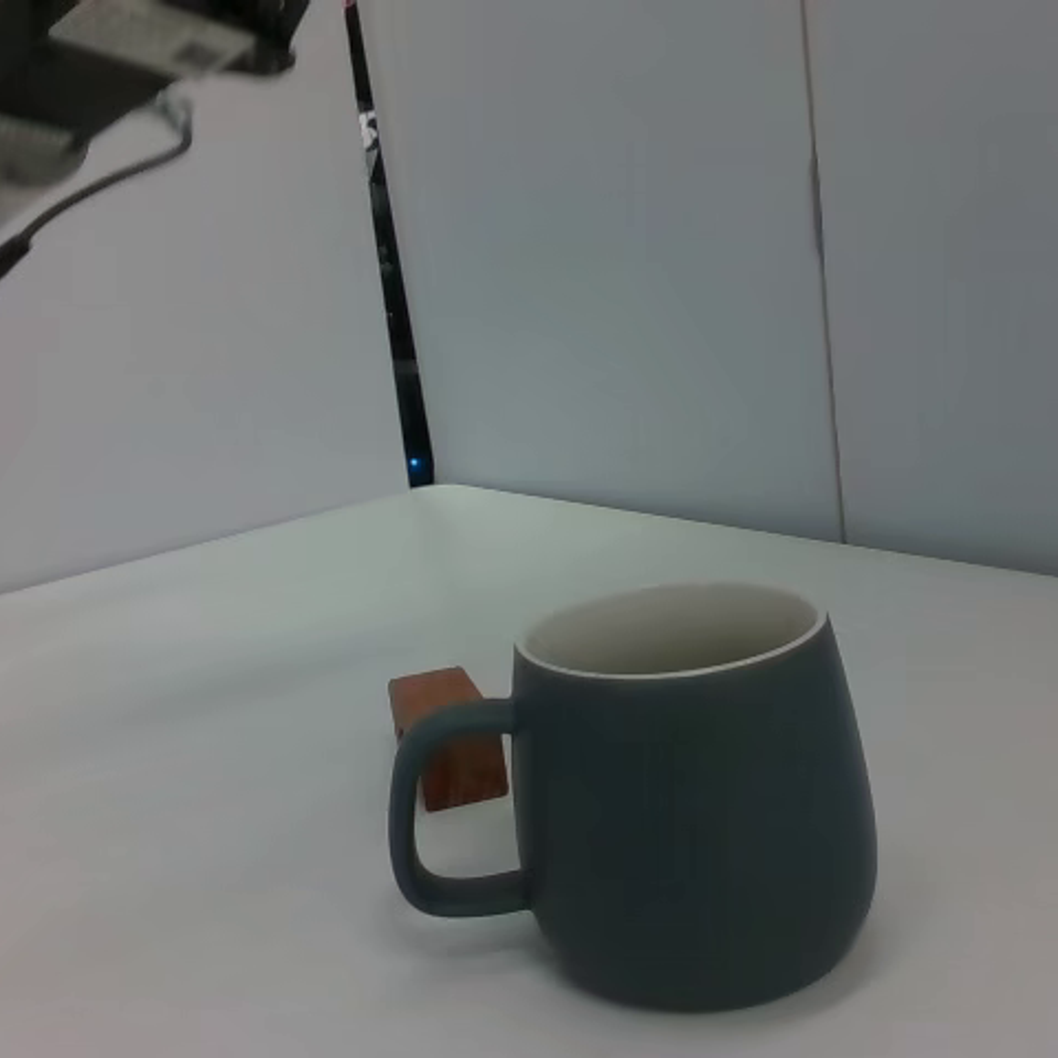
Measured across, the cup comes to 12.1 centimeters.
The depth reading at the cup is 31.2 centimeters.
